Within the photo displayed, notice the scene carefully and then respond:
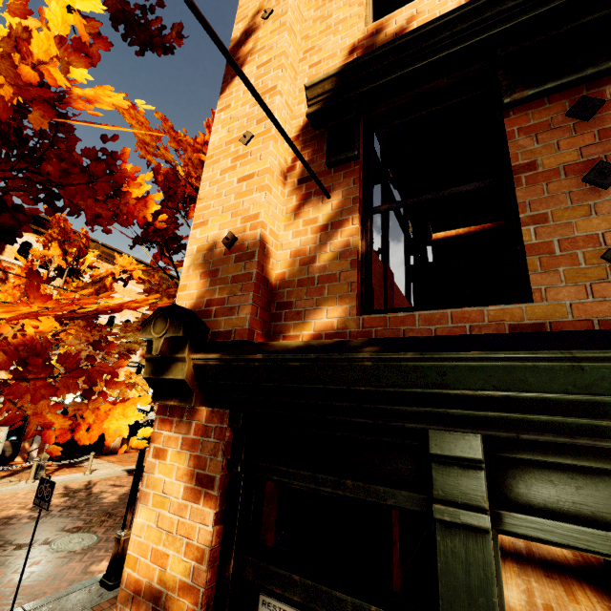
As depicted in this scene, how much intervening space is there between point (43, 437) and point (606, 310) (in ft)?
9.95

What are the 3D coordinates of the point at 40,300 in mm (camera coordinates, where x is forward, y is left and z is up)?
(1578, 1369, 27)

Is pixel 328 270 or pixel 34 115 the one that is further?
pixel 328 270

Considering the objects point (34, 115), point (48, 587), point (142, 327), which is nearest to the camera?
point (34, 115)

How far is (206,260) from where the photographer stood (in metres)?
2.78

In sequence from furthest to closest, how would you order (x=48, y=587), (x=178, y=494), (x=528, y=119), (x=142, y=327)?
(x=48, y=587)
(x=142, y=327)
(x=178, y=494)
(x=528, y=119)

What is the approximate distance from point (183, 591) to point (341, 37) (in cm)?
497

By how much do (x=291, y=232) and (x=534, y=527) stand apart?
2418mm

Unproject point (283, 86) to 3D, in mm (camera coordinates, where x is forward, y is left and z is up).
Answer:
(3084, 226, 2212)

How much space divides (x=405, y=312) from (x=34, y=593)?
8.62 m

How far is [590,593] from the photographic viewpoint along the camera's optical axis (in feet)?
22.1

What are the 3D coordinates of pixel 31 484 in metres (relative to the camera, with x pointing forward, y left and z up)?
(11.24, 10.10, -6.59)

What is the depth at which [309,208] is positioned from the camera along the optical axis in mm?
2688

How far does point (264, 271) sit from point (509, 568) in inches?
396

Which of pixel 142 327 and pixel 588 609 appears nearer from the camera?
pixel 142 327

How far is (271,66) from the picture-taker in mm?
3223

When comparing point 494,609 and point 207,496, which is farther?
point 207,496

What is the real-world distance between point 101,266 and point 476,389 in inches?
859

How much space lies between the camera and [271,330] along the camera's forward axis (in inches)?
98.0

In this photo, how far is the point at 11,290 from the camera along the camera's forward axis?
446 inches

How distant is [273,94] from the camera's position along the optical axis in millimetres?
3051

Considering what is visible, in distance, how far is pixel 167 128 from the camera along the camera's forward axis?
6664 millimetres

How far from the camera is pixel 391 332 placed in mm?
2002
